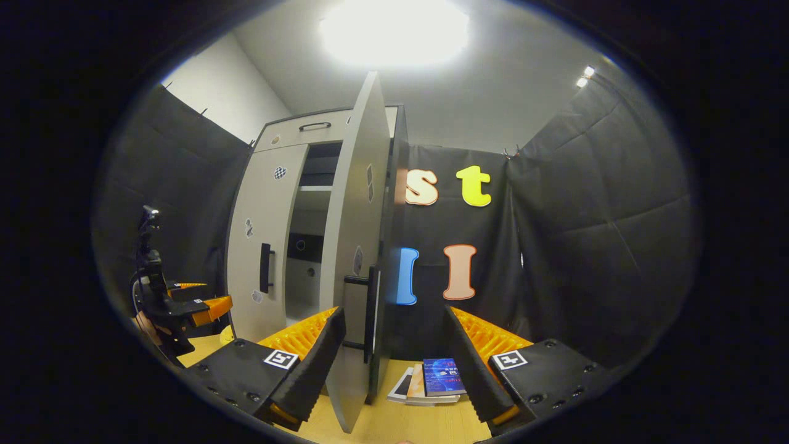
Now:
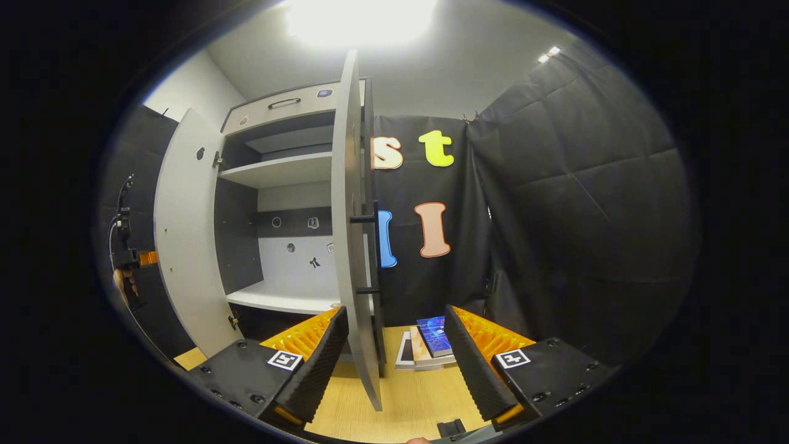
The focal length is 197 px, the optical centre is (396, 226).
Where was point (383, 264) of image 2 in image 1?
[400, 300]
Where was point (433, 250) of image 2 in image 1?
[457, 293]
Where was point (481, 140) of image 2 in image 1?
[521, 180]
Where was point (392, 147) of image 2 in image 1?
[427, 181]
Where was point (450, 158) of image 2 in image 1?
[487, 197]
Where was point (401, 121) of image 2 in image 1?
[440, 153]
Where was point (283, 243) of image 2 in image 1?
[304, 266]
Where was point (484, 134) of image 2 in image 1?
[525, 172]
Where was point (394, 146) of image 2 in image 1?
[429, 180]
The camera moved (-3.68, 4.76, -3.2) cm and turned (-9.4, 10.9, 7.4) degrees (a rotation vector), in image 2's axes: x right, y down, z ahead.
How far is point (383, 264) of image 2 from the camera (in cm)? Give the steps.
Match in image 1: (400, 300)
Lens distortion: too large to triangulate
Depth by eye ≈ 91.7 cm
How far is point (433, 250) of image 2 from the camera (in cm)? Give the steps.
Match in image 1: (457, 293)
Lens distortion: too large to triangulate
Depth by eye ≈ 98.2 cm
